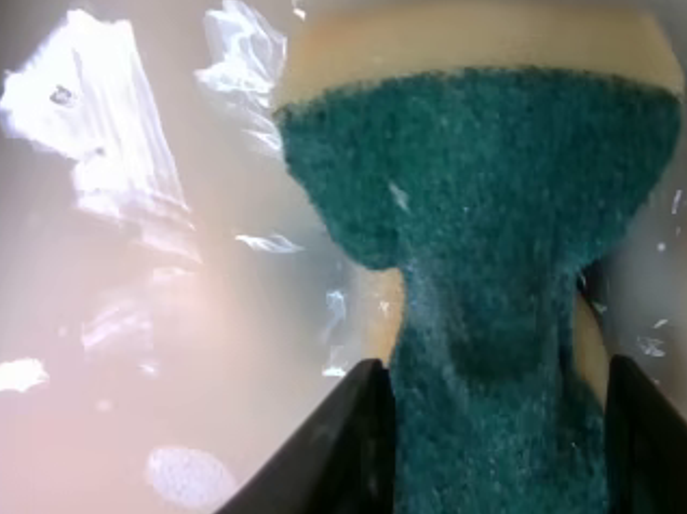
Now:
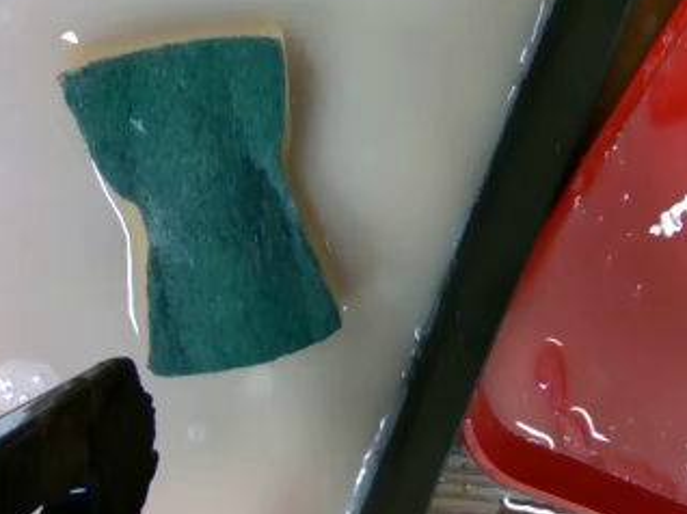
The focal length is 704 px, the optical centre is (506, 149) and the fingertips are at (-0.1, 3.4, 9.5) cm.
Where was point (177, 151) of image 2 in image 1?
[457, 259]
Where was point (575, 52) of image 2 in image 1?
out of view
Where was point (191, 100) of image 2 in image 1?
[495, 182]
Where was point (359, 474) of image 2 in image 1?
out of view
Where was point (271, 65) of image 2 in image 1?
[644, 148]
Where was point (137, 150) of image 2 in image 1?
[399, 227]
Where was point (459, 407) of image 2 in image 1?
out of view
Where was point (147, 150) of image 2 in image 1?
[413, 234]
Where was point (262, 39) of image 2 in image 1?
[646, 91]
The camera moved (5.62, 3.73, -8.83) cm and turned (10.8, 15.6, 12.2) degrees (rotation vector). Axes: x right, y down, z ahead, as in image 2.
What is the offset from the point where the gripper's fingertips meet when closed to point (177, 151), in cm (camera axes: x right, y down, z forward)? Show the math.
Match in image 1: (457, 259)
Lens distortion: small
Corrected for the turn = (457, 259) rotated by (-10.8, -15.6, -12.2) degrees = (292, 442)
Shift in y = 442 - 151 = 291 px
Pixels from centre = 442 - 149 = 293 px
Depth = (focal length · move down - pixels from centre · move ahead) / shift = (704 · 3.73 - 293 · (-8.83)) / 291 = (2625.92 - (-2587.19)) / 291 = 5213.11 / 291 = 17.9 cm
Right of the camera = (x - centre x) · depth / focal length = (177 - 506) · 17.9 / 704 = -8.4 cm
Down from the camera = (y - centre y) · depth / focal length = (151 - 149) · 17.9 / 704 = 0.1 cm
Offset = (right, down, depth) - fingertips = (-8.4, 0.1, 17.9) - (-0.1, 3.4, 9.5) = (-8.3, -3.3, 8.4) cm
Between the fingers? no
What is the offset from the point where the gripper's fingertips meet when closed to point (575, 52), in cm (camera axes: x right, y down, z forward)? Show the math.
Match in image 1: out of view, so can't triangulate
Depth ≈ 21.8 cm
Right of the camera = (x - centre x) · depth / focal length = (575 - 506) · 21.8 / 704 = 2.1 cm
Down from the camera = (y - centre y) · depth / focal length = (52 - 149) · 21.8 / 704 = -3.0 cm
Offset = (right, down, depth) - fingertips = (2.1, -3.0, 21.8) - (-0.1, 3.4, 9.5) = (2.2, -6.4, 12.3) cm
Between the fingers? no
